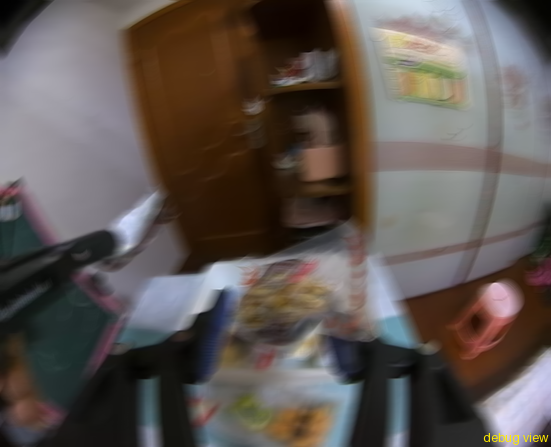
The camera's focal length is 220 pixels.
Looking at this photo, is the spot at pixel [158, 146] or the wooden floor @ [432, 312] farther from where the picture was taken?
spot at pixel [158, 146]
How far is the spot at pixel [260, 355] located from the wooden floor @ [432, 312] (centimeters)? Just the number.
116.4
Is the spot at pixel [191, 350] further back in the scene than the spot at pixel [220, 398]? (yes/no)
No
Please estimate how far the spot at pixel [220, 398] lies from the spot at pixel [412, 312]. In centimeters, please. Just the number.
115.1
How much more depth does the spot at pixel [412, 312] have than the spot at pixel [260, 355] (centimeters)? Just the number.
67.3
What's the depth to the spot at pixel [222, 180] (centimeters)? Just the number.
144.6
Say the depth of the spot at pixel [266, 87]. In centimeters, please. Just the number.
111.5
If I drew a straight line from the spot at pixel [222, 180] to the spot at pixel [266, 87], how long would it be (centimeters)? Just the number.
68.5
